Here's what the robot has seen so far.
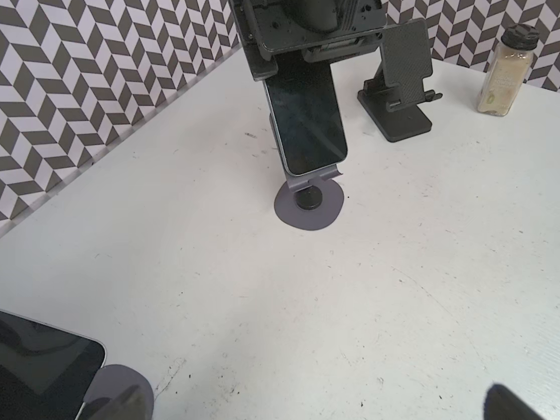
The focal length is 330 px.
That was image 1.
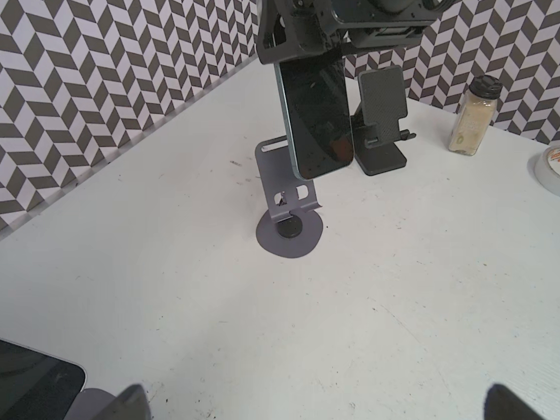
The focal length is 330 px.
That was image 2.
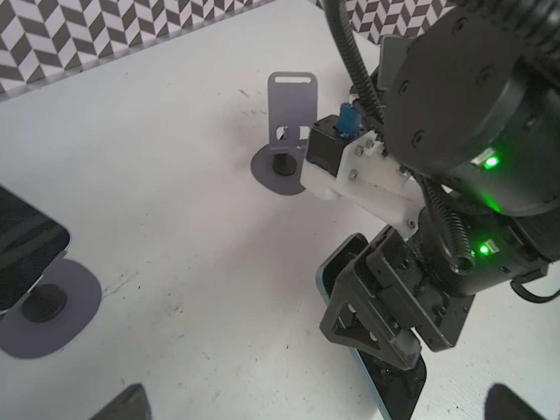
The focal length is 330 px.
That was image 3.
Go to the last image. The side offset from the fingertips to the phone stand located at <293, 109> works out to 14 millimeters to the left.
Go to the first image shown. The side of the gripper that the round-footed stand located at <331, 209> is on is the right.
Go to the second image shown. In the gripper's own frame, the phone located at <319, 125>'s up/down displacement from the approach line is 18 millimeters up.
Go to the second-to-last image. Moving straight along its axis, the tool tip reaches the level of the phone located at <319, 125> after 225 millimeters.
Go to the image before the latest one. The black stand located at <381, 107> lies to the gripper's right.
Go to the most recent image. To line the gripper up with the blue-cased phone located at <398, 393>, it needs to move 71 millimeters to the right.
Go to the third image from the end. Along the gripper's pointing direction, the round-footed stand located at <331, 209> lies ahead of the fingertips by 301 millimeters.
